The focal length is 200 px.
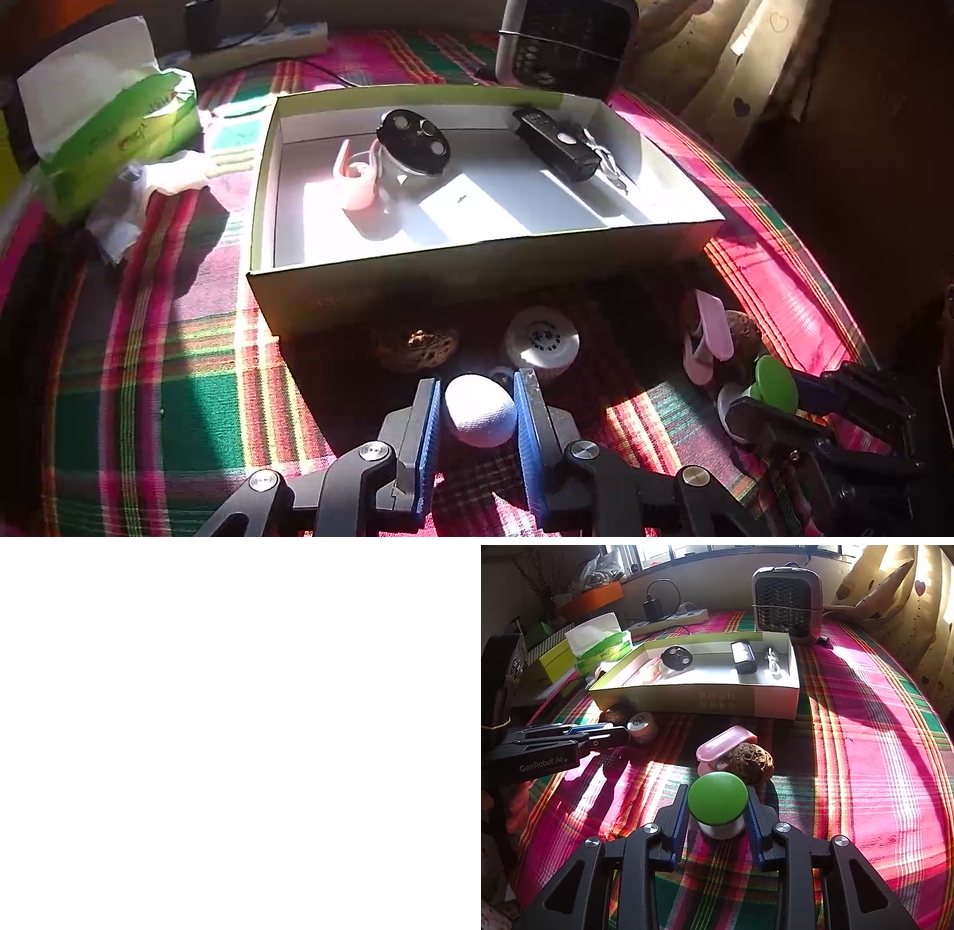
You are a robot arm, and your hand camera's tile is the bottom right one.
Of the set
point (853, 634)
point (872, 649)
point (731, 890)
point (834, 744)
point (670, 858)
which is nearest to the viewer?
point (670, 858)

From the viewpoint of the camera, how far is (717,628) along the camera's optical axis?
39.8 cm

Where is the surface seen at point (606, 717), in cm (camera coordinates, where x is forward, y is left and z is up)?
(18.9, 11.9, 2.2)

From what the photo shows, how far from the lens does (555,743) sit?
0.105 metres

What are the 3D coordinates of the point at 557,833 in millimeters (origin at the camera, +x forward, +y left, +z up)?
(124, 151, -90)

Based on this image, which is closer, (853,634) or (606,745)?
(606,745)

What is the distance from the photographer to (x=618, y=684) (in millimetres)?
262

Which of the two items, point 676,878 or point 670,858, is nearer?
point 670,858

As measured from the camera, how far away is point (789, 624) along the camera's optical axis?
0.859 feet

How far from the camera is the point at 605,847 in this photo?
65 millimetres

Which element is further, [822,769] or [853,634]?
[853,634]

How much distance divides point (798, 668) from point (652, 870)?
0.262 meters

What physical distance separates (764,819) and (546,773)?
0.427 ft

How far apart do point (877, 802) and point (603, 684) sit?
32.5 cm

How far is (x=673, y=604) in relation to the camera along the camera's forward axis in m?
0.577

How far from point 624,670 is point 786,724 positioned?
24.6 cm

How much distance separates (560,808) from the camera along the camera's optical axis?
143mm

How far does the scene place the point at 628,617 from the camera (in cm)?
63.6

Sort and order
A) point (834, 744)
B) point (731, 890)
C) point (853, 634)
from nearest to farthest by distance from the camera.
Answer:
1. point (731, 890)
2. point (834, 744)
3. point (853, 634)

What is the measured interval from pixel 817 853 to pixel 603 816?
0.154 metres

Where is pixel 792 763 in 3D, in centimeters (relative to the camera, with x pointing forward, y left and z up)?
(14.5, -5.8, -2.0)

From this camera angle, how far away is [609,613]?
1.112 feet

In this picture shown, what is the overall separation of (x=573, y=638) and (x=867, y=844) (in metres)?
0.534
